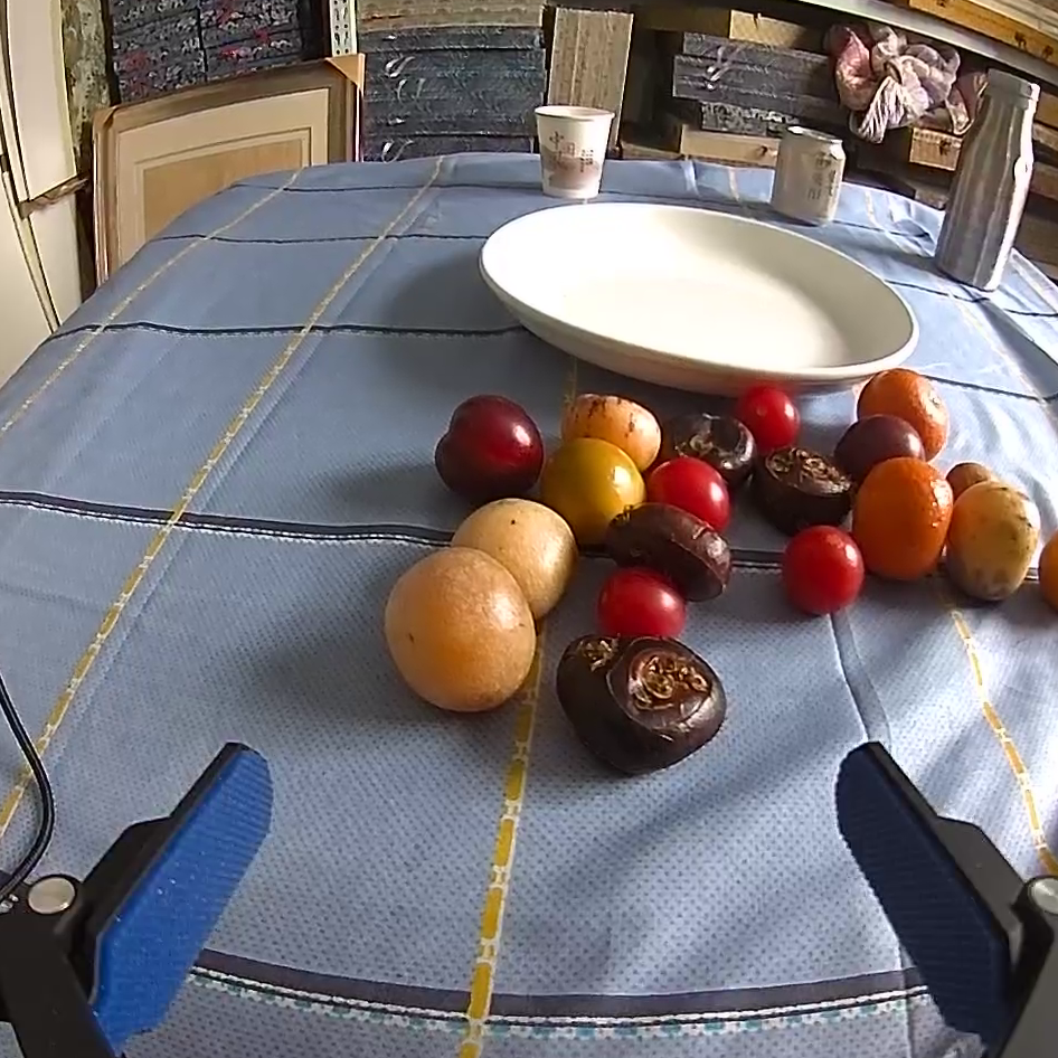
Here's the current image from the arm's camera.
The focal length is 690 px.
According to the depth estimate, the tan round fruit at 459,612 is 18.1 centimetres from the camera.
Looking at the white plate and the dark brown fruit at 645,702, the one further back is the white plate.
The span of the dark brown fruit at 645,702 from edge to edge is 4.6 centimetres.
